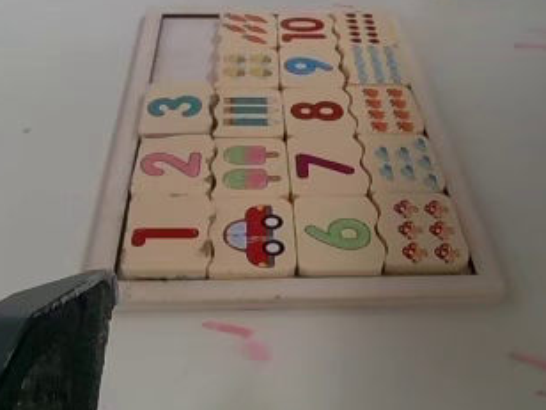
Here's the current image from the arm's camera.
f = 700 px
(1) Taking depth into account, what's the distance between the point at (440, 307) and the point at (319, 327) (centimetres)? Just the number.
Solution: 3.8
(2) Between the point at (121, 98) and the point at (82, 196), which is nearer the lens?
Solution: point at (82, 196)
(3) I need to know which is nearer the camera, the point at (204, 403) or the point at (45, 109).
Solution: point at (204, 403)
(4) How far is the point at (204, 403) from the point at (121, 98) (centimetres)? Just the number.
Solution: 15.2
